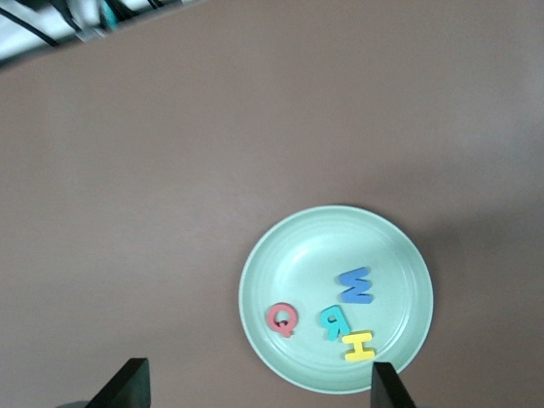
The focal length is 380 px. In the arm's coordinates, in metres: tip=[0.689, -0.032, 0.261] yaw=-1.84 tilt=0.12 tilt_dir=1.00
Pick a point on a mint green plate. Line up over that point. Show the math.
Mint green plate: pixel (294, 267)
Spot straight below the gripper: (303, 282)
Error right in the image ≈ -0.010 m
Error up in the image ≈ 0.017 m
Image right, in the arm's axes = (cos(yaw), sin(yaw)) = (cos(-1.84), sin(-1.84)) = (-0.266, -0.964)
Image up, in the arm's axes = (-sin(yaw), cos(yaw)) = (0.964, -0.266)
Move = error right × image right + error up × image up = -0.010 × (-0.266, -0.964) + 0.017 × (0.964, -0.266) = (0.019, 0.005) m
New position = tip + move = (0.689, -0.032) + (0.019, 0.005) = (0.708, -0.027) m
Length of the move = √(0.019² + 0.005²) = 0.01965 m
Already lined up (within 0.02 m)? 0.01965 < 0.02, so yes
